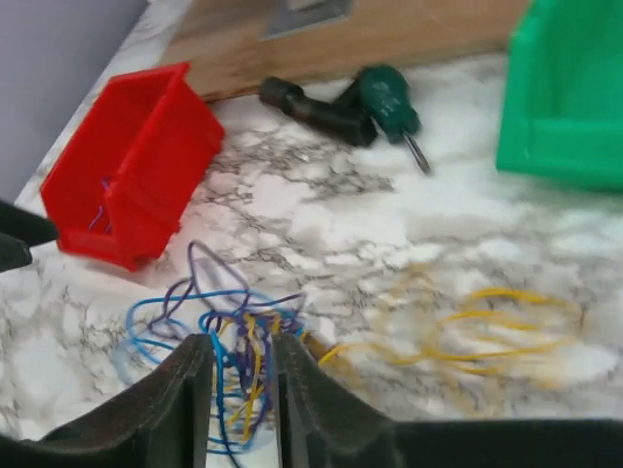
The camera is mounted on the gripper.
Suppose I mirror this picture across its vertical axis. Would the red bin at 120,184 then appear on the right or left? -> Right
If the image were rotated a full 360 degrees, which side would the red bin at 120,184 be on, right or left? -> Left
